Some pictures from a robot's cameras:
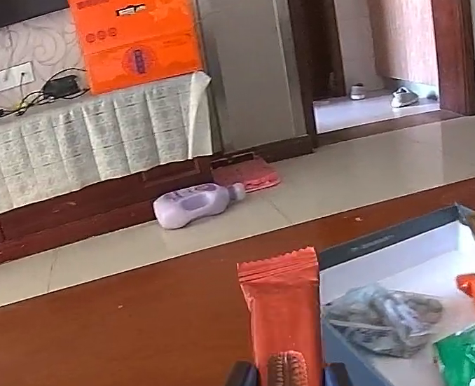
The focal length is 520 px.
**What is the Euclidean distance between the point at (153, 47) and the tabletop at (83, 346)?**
roughly 1.54m

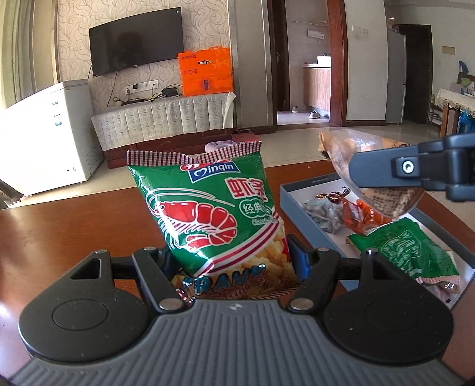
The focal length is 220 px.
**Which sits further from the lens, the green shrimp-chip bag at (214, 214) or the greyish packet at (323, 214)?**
the greyish packet

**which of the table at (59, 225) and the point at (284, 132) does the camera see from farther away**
the point at (284, 132)

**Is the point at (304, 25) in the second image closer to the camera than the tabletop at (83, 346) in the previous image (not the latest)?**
nope

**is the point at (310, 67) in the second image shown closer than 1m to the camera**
nope

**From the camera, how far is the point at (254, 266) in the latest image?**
roughly 0.10m

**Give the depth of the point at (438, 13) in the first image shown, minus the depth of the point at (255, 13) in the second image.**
0.95m

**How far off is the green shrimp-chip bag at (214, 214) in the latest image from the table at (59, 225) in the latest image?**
roughly 0.42m

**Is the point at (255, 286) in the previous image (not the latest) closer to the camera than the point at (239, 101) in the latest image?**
yep

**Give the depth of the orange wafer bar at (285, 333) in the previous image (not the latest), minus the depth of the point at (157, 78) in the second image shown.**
-1.73m

